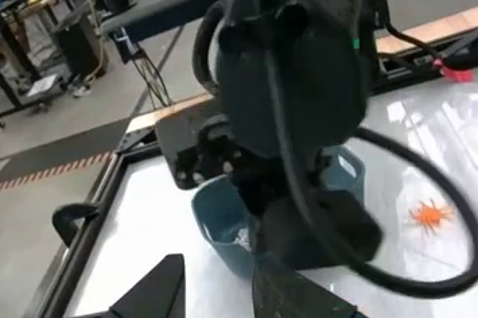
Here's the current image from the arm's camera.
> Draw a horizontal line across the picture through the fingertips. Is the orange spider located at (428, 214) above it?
Yes.
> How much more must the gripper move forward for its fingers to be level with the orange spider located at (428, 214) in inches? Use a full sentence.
Measured along the approach axis, the fingertips are short of the orange spider located at (428, 214) by 10.2 in.
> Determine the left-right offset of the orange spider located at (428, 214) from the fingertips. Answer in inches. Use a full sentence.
Lining my fingers up with the orange spider located at (428, 214) takes a sideways move of 8.2 in to the right.
